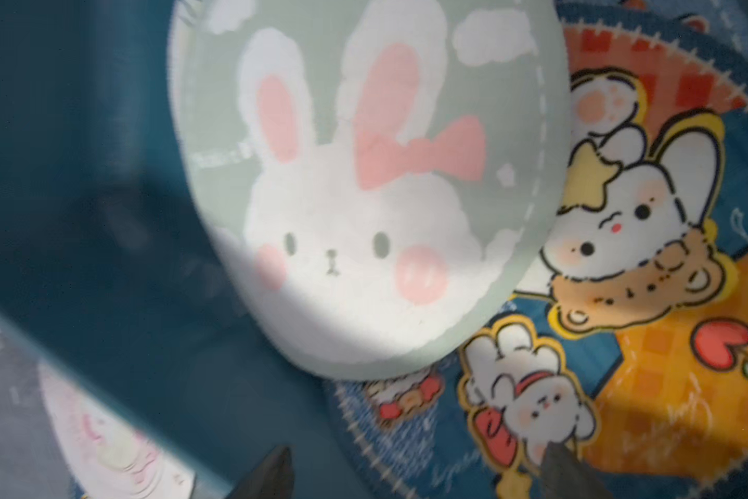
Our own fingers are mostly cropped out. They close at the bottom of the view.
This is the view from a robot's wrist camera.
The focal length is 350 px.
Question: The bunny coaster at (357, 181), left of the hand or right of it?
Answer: Left.

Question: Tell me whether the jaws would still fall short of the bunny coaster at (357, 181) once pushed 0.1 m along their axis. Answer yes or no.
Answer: No.

